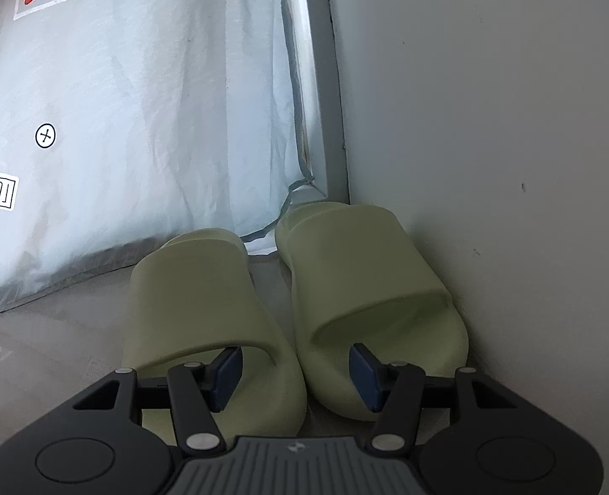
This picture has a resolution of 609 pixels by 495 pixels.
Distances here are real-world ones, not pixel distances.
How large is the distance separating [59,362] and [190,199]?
0.22 metres

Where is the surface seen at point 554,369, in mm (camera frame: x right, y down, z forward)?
(120, 54, 105)

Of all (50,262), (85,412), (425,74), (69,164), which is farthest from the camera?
(50,262)

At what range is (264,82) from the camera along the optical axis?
0.901 feet

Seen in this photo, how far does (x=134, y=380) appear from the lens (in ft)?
0.24

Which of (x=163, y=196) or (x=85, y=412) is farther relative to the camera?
(x=163, y=196)

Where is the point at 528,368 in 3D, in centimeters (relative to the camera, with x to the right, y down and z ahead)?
(11.9, 6.0, 12.5)

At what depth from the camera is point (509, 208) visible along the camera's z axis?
130mm

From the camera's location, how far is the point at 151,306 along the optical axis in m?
0.15

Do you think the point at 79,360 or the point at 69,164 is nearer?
the point at 79,360

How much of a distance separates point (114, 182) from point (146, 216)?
0.186 feet

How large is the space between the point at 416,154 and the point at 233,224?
0.21m

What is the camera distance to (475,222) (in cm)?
16.0

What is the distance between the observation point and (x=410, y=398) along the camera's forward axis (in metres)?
0.07

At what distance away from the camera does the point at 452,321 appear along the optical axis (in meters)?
0.17

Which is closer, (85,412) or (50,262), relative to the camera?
(85,412)

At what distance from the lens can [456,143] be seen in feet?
0.53

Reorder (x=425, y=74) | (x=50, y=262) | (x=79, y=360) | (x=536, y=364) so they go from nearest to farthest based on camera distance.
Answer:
(x=536, y=364), (x=425, y=74), (x=79, y=360), (x=50, y=262)

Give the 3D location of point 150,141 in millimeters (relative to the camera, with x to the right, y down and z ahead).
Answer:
(-159, -115, 290)

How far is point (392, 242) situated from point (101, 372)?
24.3cm

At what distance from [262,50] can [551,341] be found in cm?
31.7

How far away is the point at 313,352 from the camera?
168mm

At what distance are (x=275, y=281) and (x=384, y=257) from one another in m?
0.13
